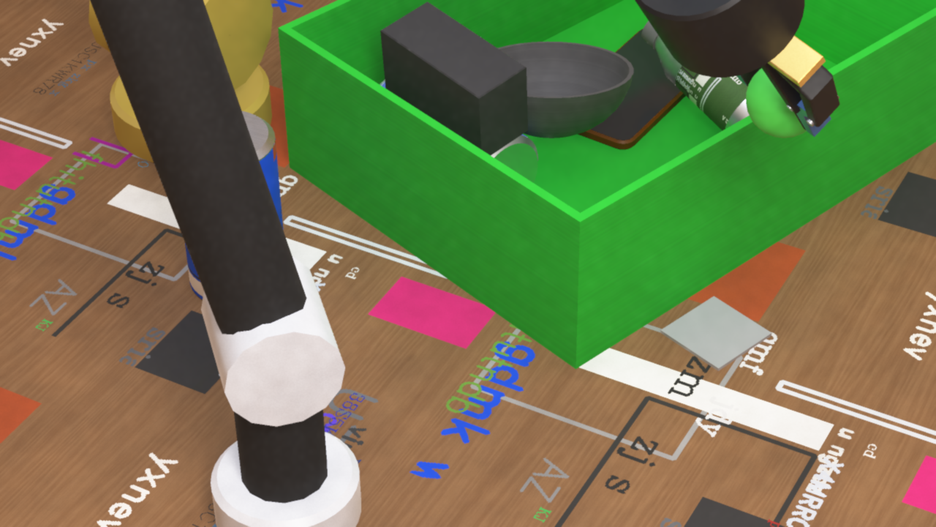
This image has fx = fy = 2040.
Pixel 885,56 and the tile at pixel 716,333 sit about twenty-three centimetres from each other.
The range from the camera to the bowl at pixel 570,78 is one hundred fifty centimetres.
The camera depth at the tile at pixel 716,333 is one hundred thirty-four centimetres.
The box at pixel 455,77 lies at roughly one hundred thirty-five centimetres from the camera.
In this image, the depth of pixel 734,249 is roughly one hundred thirty-eight centimetres.
The camera is separated from pixel 131,387 by one hundred thirty-one centimetres.
The distance from the camera to pixel 635,324 is one hundred thirty-four centimetres.
